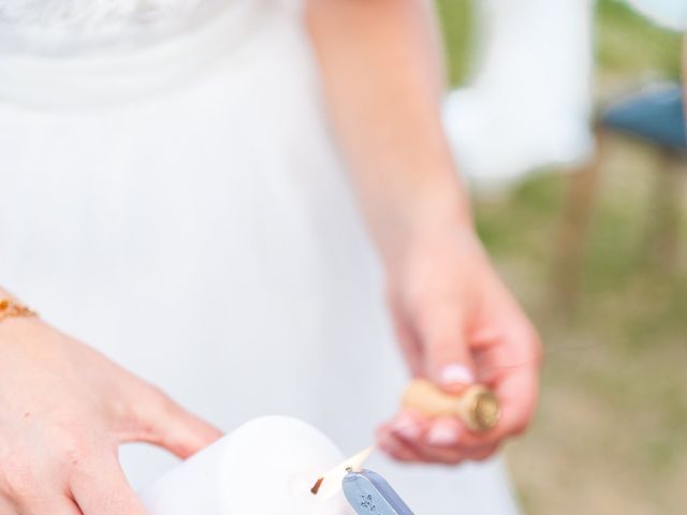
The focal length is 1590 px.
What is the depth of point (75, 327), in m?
0.86
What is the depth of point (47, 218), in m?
0.85
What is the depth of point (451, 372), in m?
0.79
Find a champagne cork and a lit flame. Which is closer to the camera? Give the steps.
Champagne cork: pixel (457, 406), depth ≈ 74.9 cm
Lit flame: pixel (339, 473), depth ≈ 61.1 cm
Compare the depths: 61.1 < 74.9
Answer: lit flame
